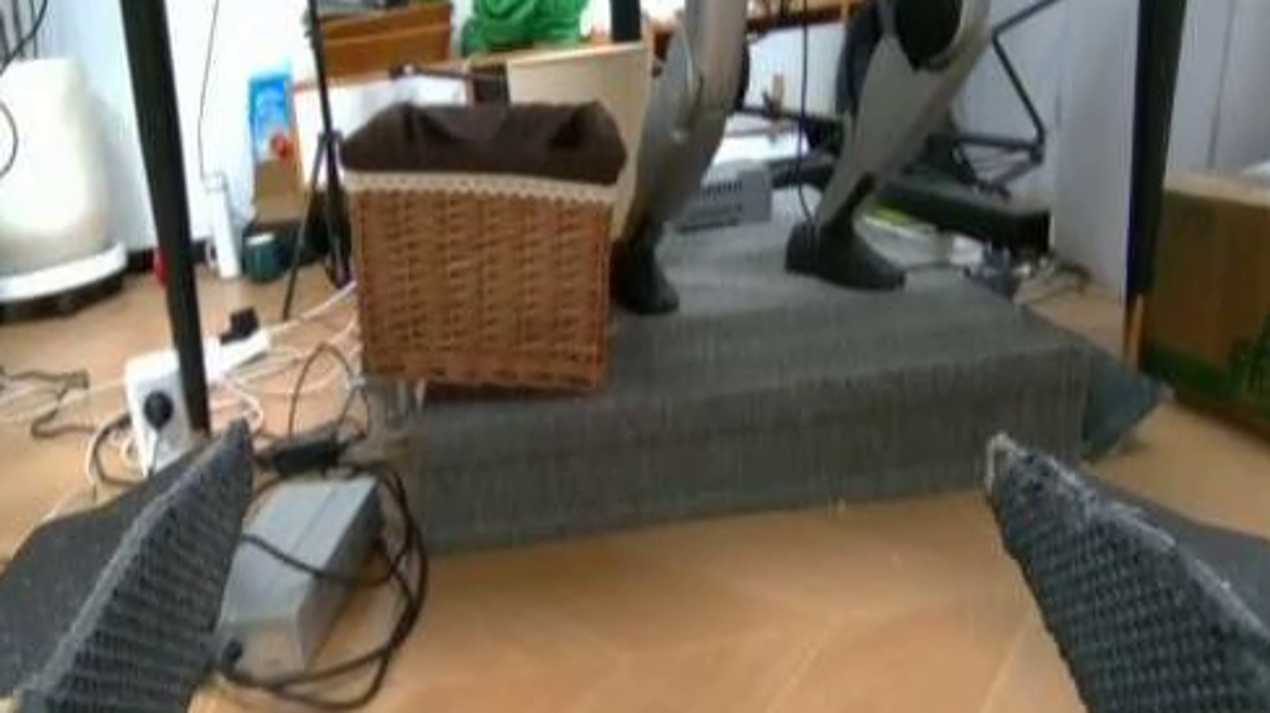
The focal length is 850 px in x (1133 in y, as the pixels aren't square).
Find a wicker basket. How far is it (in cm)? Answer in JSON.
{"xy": [477, 266], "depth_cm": 96.4}
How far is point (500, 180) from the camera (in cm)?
93.1
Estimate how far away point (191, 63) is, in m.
2.519
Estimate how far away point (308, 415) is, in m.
1.414
